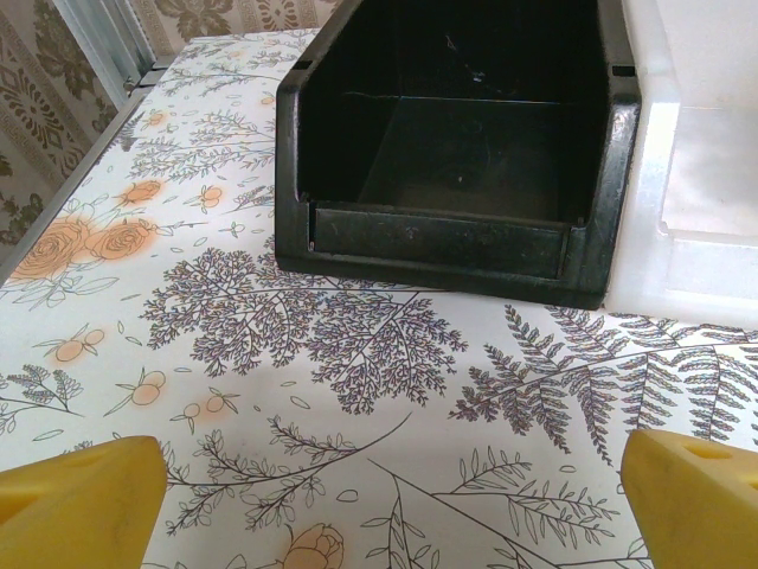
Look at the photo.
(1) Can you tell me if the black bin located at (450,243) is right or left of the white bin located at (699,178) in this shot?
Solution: left
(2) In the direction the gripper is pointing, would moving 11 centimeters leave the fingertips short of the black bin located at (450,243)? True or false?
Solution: False.
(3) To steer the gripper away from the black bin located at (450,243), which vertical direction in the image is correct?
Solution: down
